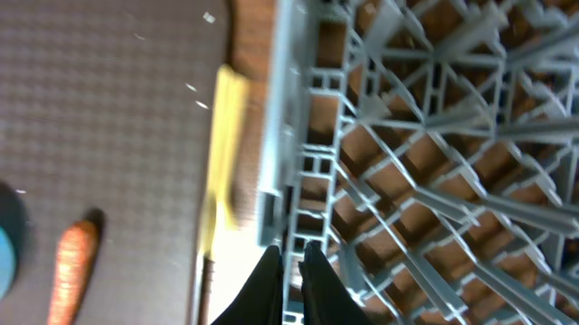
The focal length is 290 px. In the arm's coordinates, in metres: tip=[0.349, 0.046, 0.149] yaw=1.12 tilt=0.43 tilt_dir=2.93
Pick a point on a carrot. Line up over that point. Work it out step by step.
Carrot: at (79, 240)
Going straight down, the gripper lands at: (307, 199)
Gap right in the picture ≈ -0.197 m
Gap up in the picture ≈ -0.038 m
Picture right, in the arm's axes = (cos(yaw), sin(yaw)) = (cos(1.12), sin(1.12)) = (0.436, 0.900)
Picture up, in the arm's axes = (-sin(yaw), cos(yaw)) = (-0.900, 0.436)
Move = gap right · picture right + gap up · picture up = -0.197 · (0.436, 0.900) + (-0.038) · (-0.900, 0.436) = (-0.052, -0.194) m
Target = tip + move = (0.349, 0.046) + (-0.052, -0.194) = (0.297, -0.148) m
Length of the move = √((-0.052)² + (-0.194)²) = 0.201 m
Lined up to begin with (within 0.02 m)? 0.201 ≥ 0.02, so no
